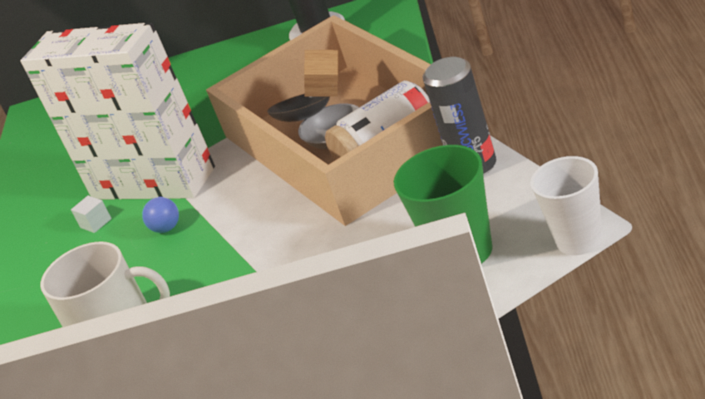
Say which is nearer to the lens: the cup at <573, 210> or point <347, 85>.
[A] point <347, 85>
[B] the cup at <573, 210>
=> B
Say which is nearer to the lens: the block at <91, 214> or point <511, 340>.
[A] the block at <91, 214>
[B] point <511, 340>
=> A
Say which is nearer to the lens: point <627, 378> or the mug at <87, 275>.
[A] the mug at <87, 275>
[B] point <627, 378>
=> A
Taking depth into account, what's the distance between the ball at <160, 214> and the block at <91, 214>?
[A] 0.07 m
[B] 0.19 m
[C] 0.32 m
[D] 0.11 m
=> D
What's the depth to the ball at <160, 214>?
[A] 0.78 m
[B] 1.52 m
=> B
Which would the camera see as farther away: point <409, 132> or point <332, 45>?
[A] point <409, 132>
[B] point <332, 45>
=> B
